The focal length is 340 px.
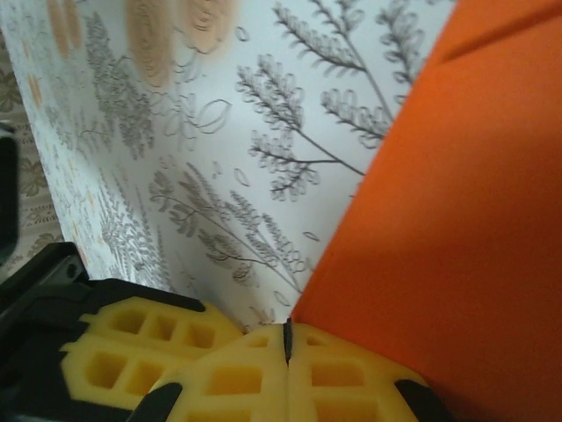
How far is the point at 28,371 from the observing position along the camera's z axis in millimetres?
94

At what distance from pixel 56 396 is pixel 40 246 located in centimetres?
65.4

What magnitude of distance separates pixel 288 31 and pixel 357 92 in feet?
0.071

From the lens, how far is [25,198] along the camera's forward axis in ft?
1.913

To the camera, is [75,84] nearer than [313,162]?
No

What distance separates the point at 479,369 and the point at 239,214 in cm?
7.2

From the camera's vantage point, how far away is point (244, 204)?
102 millimetres

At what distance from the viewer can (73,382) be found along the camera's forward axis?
9.2cm

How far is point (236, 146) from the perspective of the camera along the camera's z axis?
96 millimetres

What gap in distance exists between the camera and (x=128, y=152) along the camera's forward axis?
0.174 metres

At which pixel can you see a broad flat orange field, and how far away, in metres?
(457, 220), 0.052 metres

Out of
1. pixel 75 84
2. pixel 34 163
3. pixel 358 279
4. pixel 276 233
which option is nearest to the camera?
pixel 358 279

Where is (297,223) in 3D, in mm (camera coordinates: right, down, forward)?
(3, 3, 85)

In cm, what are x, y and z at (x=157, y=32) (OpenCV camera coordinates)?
(-4.3, -6.0, 11.5)

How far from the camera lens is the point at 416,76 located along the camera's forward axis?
53 mm

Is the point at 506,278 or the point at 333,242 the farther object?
the point at 333,242

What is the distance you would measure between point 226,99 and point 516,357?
8.5 centimetres

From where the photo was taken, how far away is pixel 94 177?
0.256m
